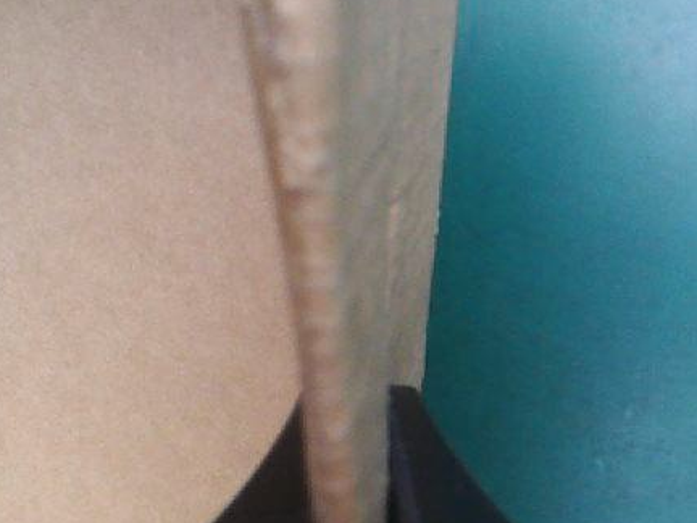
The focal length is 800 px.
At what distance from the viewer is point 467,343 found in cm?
23.7

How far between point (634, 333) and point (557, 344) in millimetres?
21

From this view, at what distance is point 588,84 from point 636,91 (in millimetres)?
12

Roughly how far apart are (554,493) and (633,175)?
0.094 metres

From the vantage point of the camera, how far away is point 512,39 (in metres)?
0.217

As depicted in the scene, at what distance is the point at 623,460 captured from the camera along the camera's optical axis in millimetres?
223

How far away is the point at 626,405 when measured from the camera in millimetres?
221

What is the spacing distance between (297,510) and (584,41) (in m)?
0.166

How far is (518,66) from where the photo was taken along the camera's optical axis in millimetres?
218

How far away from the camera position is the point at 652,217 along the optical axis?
0.210 meters

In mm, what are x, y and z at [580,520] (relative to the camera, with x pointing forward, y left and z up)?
(231, -66, -74)

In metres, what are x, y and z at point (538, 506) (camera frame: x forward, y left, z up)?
(0.235, -0.055, -0.071)

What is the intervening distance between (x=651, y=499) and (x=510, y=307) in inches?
2.51

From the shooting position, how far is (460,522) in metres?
0.083

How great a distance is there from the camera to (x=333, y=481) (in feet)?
0.299

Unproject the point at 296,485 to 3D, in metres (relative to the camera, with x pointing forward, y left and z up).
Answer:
(0.090, 0.006, -0.025)

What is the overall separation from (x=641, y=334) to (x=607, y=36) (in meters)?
0.080

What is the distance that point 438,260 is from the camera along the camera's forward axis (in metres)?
0.236
